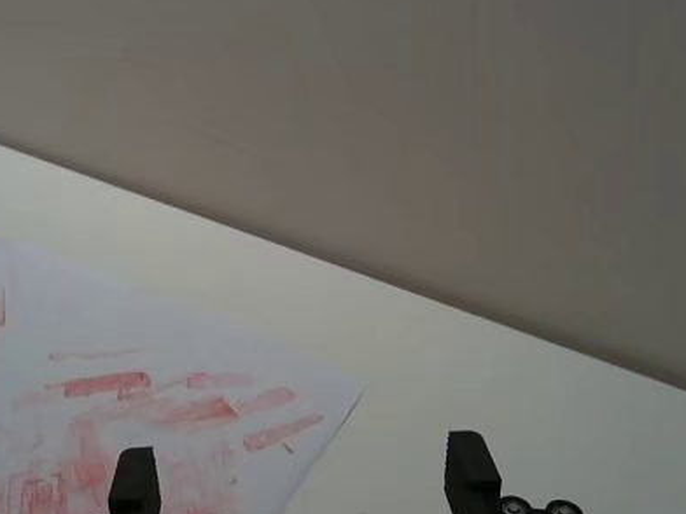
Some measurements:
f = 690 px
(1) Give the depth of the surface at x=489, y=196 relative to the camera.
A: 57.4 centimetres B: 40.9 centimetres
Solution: B: 40.9 centimetres
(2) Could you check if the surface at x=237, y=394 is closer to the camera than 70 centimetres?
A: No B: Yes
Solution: B: Yes
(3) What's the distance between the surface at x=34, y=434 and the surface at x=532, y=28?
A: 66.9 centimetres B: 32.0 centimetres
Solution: B: 32.0 centimetres
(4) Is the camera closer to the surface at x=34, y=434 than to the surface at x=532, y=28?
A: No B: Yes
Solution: B: Yes
